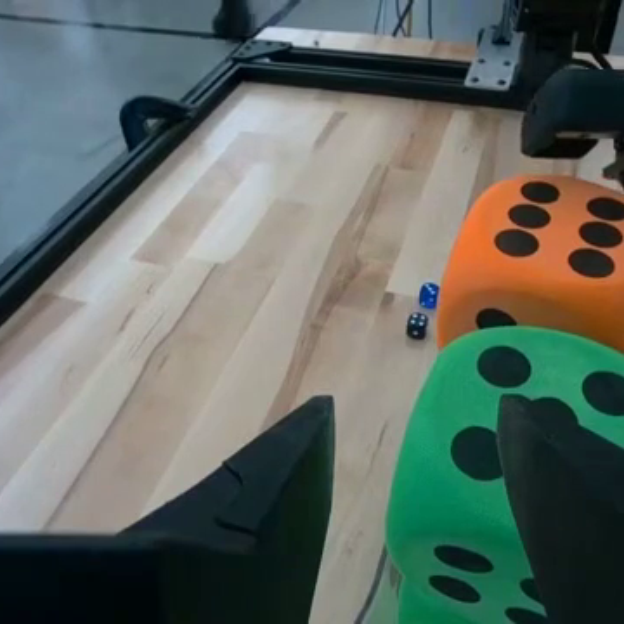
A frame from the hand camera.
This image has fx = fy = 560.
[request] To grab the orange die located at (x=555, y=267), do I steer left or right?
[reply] right
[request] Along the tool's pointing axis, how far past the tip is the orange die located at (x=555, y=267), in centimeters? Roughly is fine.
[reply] 11 centimeters
